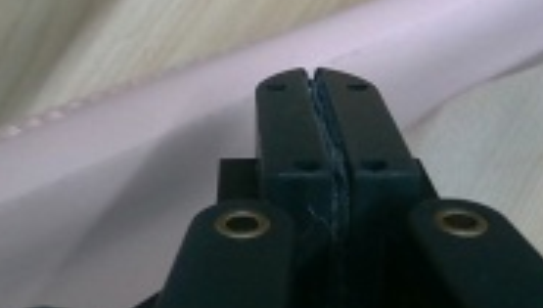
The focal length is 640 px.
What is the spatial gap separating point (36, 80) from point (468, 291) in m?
0.18

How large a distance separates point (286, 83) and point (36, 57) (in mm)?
129

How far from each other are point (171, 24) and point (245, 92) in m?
0.10

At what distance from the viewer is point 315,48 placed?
13.9cm

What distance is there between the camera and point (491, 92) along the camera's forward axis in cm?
24.2

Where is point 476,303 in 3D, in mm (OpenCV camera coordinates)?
(21, 15, 65)

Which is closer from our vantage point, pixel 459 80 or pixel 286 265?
pixel 286 265

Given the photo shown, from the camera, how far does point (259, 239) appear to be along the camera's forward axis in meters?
0.08

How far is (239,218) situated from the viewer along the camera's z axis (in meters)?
0.08

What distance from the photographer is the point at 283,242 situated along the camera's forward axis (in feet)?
0.25

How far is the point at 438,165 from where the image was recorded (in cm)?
23.3

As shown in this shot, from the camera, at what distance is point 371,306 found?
89mm

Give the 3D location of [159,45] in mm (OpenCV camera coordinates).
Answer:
(-40, -38, 225)

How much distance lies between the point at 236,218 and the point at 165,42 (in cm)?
15.5

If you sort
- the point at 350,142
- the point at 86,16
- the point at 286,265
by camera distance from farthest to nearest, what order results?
the point at 86,16
the point at 350,142
the point at 286,265

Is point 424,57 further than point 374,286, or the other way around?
point 424,57

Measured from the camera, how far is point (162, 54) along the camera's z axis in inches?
8.84

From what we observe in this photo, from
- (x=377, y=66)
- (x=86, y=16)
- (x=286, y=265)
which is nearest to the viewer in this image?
(x=286, y=265)

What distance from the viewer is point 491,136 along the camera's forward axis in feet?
0.78

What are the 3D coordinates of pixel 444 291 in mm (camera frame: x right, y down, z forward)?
(18, 15, 68)

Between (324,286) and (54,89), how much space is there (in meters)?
0.16

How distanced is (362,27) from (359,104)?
0.04 metres

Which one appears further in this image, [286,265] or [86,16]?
[86,16]
